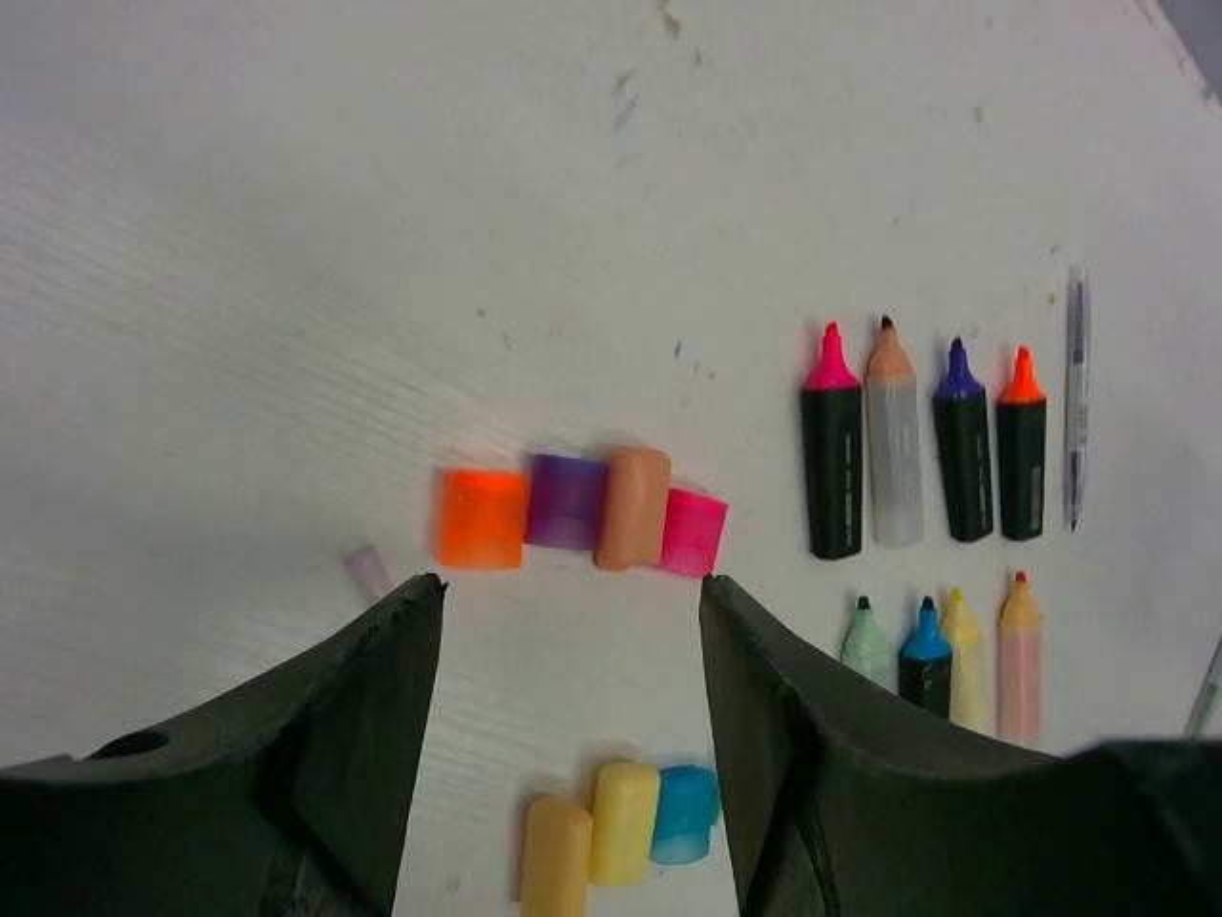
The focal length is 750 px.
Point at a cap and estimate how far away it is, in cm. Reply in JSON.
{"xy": [485, 501], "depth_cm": 23.3}
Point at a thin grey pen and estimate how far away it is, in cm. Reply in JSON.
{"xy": [1079, 291], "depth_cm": 41.3}
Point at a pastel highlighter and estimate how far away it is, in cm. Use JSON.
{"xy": [638, 472], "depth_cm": 25.4}
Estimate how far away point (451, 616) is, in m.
0.24
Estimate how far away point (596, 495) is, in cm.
25.2
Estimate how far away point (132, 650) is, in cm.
19.8
